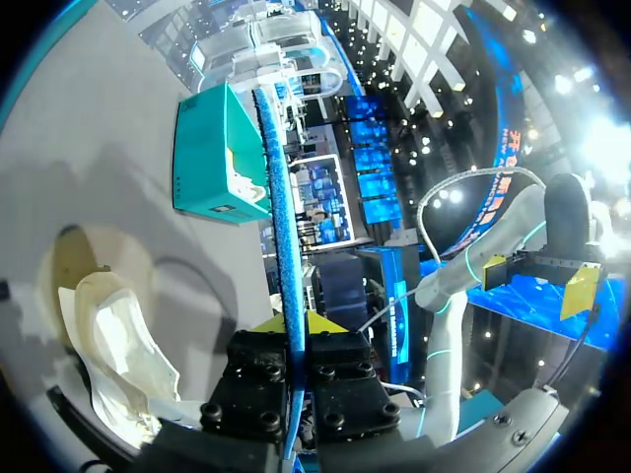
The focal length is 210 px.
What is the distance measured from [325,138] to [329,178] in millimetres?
1482

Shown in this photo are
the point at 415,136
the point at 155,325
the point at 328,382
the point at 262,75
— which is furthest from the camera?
the point at 415,136

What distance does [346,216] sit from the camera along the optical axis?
21.514ft

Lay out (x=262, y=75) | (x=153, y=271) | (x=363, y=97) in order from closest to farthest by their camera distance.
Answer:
(x=153, y=271)
(x=262, y=75)
(x=363, y=97)

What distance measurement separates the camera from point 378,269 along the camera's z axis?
2.654 meters

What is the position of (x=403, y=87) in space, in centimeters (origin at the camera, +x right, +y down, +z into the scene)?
(314.0, -494.8, 510.1)

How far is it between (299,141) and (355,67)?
403.6cm

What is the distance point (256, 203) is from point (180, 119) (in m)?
0.405

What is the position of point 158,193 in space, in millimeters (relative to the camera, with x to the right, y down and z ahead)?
(-295, -83, 324)

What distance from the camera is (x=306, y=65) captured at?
4287 mm

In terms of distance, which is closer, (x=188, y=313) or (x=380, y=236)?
(x=188, y=313)

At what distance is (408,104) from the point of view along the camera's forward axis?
5.028 metres

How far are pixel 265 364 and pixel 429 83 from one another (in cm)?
687.3

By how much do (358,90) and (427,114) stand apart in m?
2.858

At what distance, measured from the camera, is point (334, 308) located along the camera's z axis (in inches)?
103.96

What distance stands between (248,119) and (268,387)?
0.661m

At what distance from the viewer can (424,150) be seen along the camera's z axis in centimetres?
519.8

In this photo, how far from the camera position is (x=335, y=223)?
6.585 metres

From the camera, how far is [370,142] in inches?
256.83

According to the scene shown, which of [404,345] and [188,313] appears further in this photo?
[404,345]

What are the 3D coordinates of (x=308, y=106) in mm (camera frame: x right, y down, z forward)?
(-42, -4642, 6489)

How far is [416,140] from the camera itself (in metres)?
5.457
